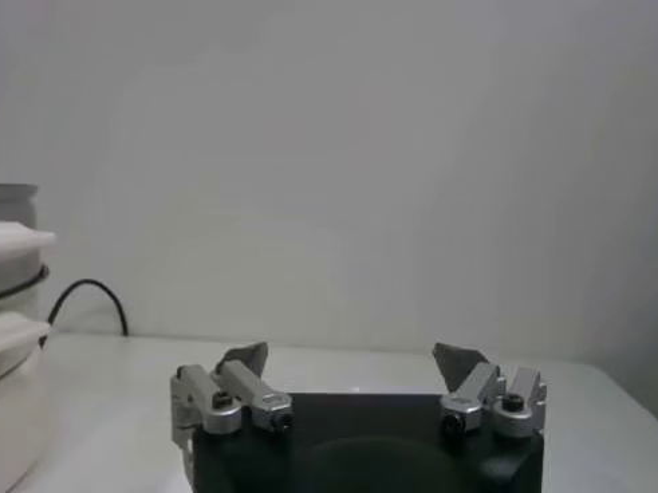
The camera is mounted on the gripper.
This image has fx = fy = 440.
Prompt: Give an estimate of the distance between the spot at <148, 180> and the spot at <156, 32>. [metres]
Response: The distance is about 0.191 metres.

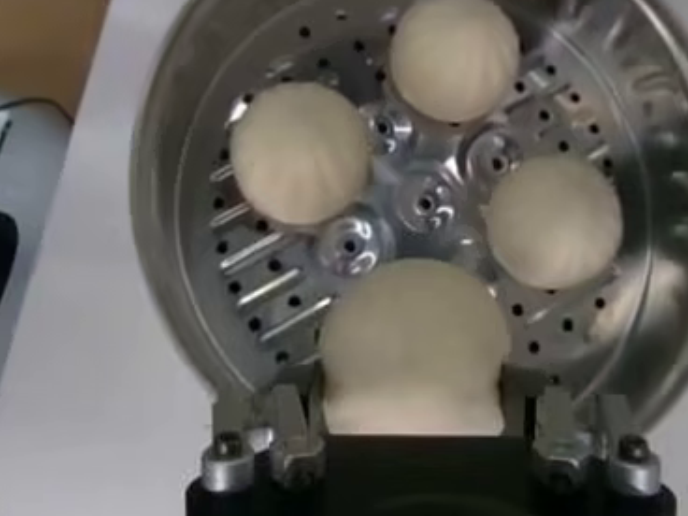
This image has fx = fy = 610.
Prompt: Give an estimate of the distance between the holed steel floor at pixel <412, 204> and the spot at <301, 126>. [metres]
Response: The distance is about 0.084 metres.

